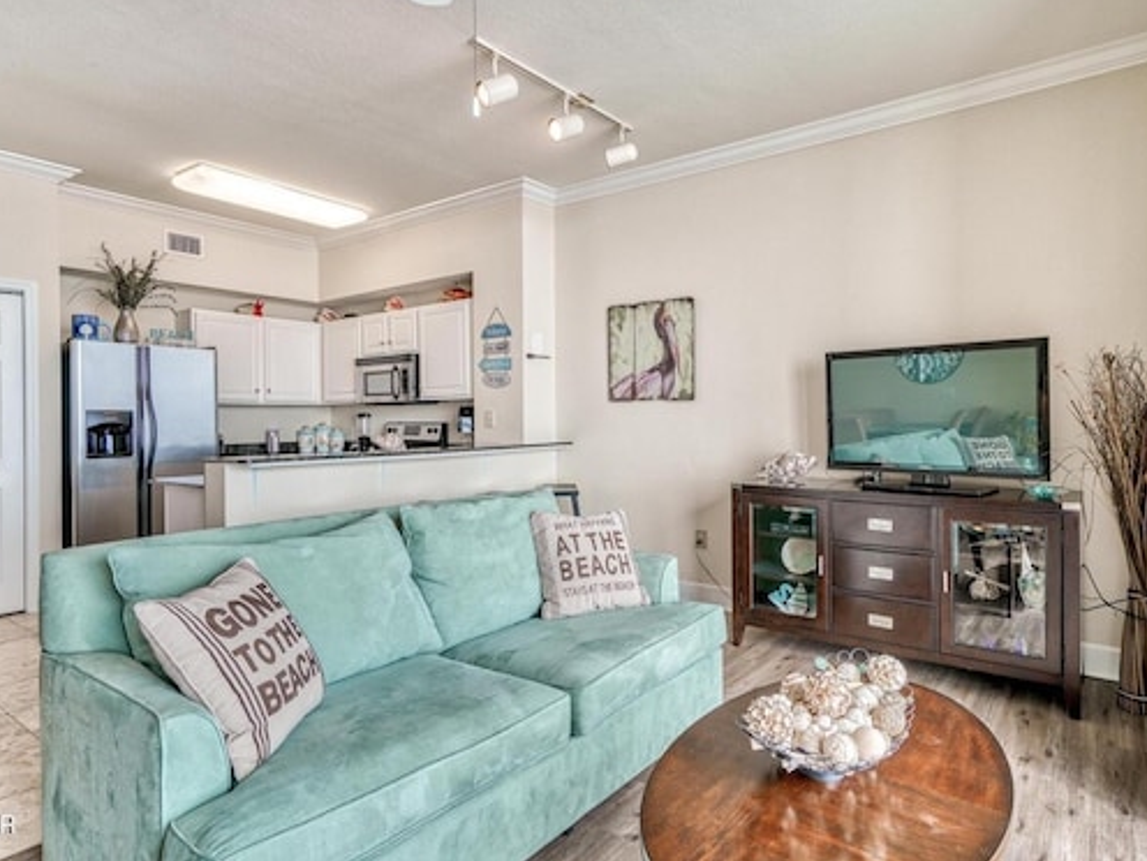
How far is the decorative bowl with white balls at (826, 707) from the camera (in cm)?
148.5
